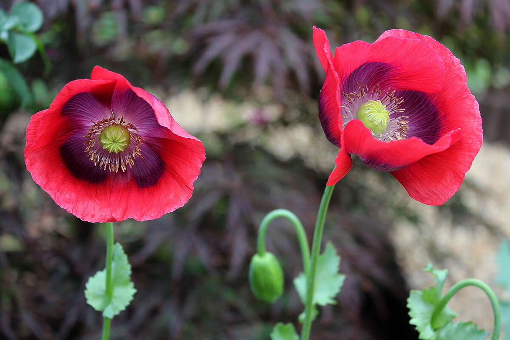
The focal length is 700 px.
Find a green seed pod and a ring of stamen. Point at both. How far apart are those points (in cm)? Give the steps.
Green seed pod: pixel (266, 277), depth ≈ 41.3 cm
Ring of stamen: pixel (385, 101), depth ≈ 35.6 cm
Offset across the image ≈ 11.4 cm
Depth offset = 41.3 - 35.6 = 5.7 cm
Distance = √(offset across the image² + depth offset²) = √(11.4² + 5.7²) = 12.7 cm
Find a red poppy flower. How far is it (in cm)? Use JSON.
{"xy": [111, 152], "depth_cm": 34.9}
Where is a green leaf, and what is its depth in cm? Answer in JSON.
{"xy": [118, 286], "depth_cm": 34.6}
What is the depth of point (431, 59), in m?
0.31
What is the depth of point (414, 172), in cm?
32.0
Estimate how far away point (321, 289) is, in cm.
38.5
